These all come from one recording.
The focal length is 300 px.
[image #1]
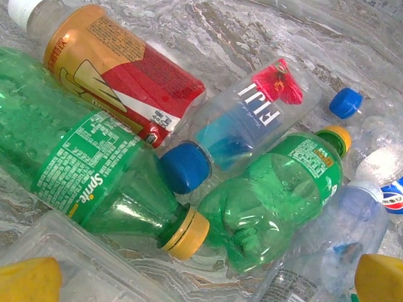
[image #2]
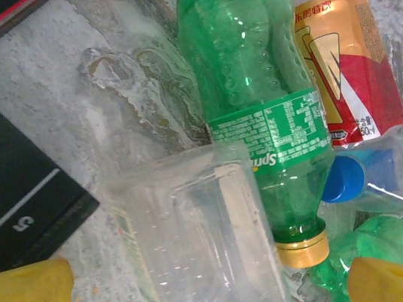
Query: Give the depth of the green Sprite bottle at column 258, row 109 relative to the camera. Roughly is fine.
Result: around 13 cm
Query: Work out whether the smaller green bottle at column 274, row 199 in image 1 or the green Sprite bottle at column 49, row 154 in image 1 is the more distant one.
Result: the smaller green bottle
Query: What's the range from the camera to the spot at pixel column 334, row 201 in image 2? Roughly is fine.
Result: around 19 cm
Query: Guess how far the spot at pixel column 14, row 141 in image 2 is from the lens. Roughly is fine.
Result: around 10 cm
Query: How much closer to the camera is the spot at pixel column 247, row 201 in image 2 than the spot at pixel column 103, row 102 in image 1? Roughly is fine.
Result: 6 cm
